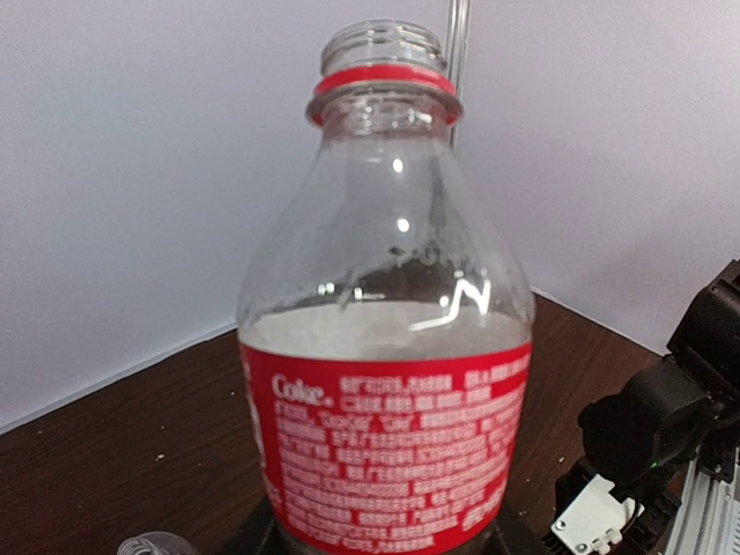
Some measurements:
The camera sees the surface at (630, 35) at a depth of 0.502 metres.
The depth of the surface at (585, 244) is 0.725 metres.
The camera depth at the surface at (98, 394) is 0.465 metres.
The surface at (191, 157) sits 0.495 metres from the camera.
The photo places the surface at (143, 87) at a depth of 0.403 metres.
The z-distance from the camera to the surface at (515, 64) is 0.696 metres.
